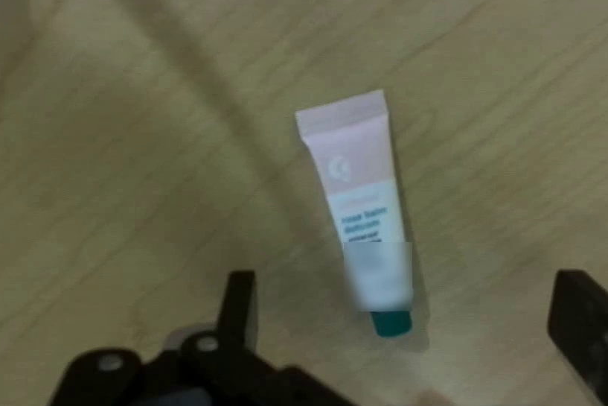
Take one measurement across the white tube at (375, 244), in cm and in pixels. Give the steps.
True size ≈ 7.0 cm
Opposite edges: (338, 100), (400, 336)
Size in the image = sqrt((400 - 338)^2 + (336 - 100)^2) = 244 px
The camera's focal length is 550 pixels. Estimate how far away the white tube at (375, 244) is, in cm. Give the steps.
Depth = focal length * true size / size in the image = 550 * 7.0 / 244 = 15.8 cm
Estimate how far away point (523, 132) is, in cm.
15.6
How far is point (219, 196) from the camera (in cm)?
15.6
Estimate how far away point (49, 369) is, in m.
0.171
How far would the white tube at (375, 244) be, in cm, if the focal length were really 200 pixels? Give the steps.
Depth = focal length * true size / size in the image = 200 * 7.0 / 244 = 5.7 cm
